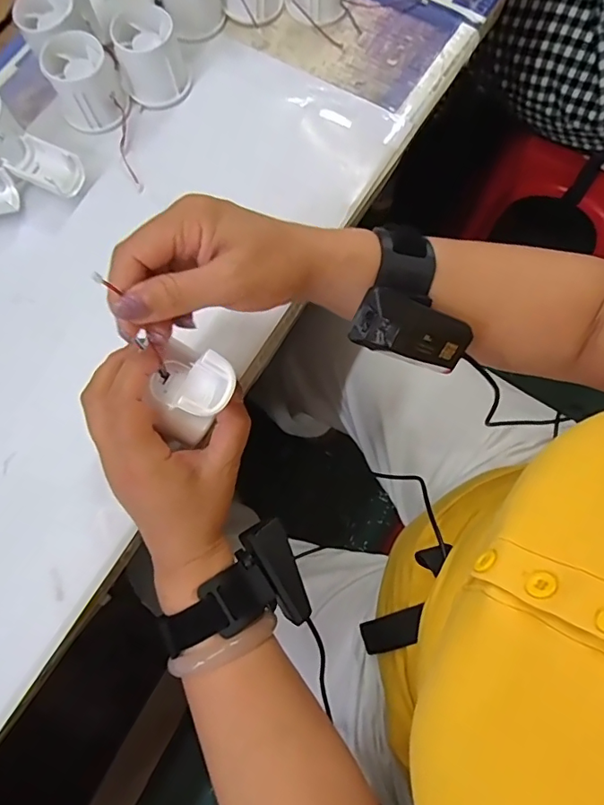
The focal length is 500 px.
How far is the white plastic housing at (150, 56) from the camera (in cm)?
42.7
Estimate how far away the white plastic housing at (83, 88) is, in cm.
42.2
